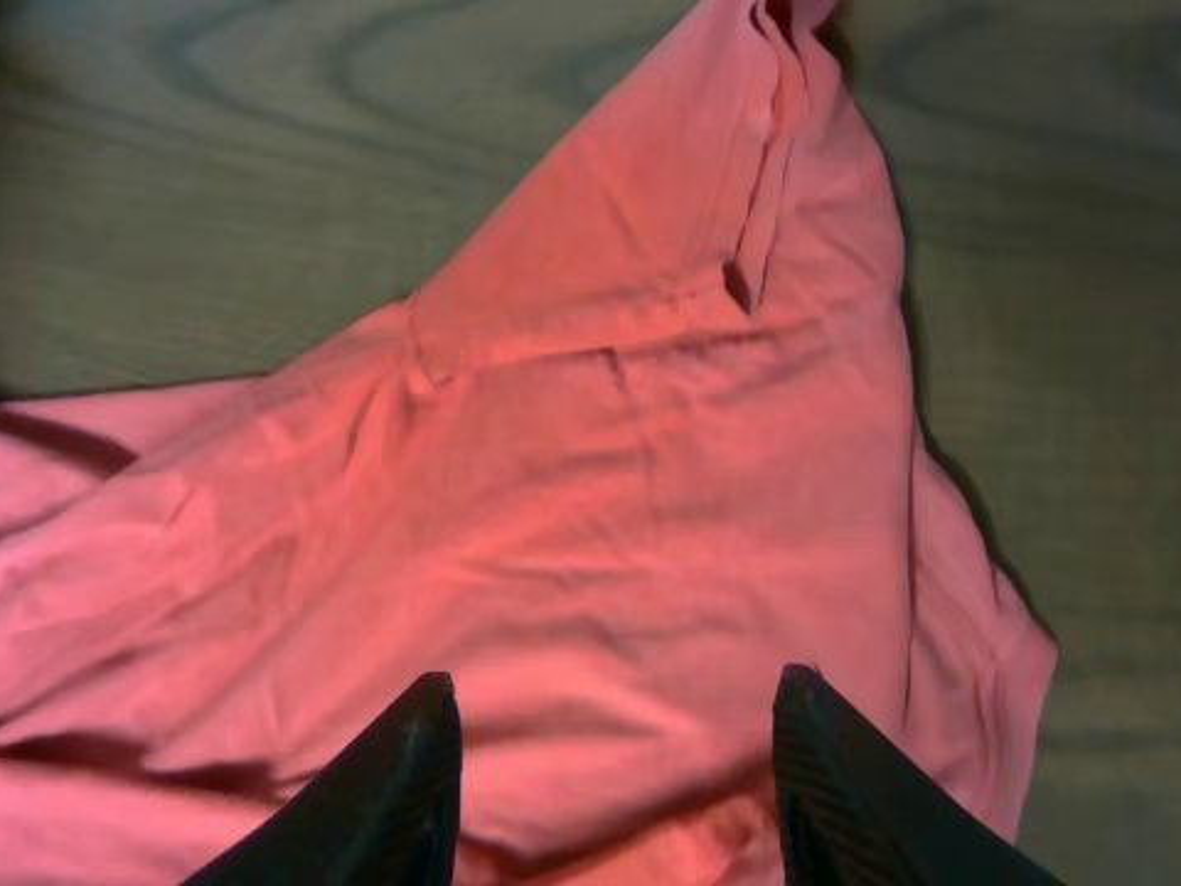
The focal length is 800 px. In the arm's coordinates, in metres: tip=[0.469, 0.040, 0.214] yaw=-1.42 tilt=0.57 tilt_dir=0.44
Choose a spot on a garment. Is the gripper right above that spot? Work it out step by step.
Garment: at (581, 493)
Where the gripper would land: (716, 594)
Offset right in the picture ≈ -0.053 m
Offset up in the picture ≈ 0.039 m
Picture right, in the arm's axes = (cos(yaw), sin(yaw)) = (cos(-1.42), sin(-1.42)) = (0.150, -0.989)
Picture up, in the arm's axes = (-sin(yaw), cos(yaw)) = (0.989, 0.150)
Move = offset right · picture right + offset up · picture up = -0.053 · (0.150, -0.989) + 0.039 · (0.989, 0.150) = (0.031, 0.058) m
Goal = tip + move = (0.469, 0.040) + (0.031, 0.058) = (0.500, 0.098) m
Length of the move = √(0.031² + 0.058²) = 0.066 m
Lined up (within 0.02 m)? 0.066 ≥ 0.02, so no
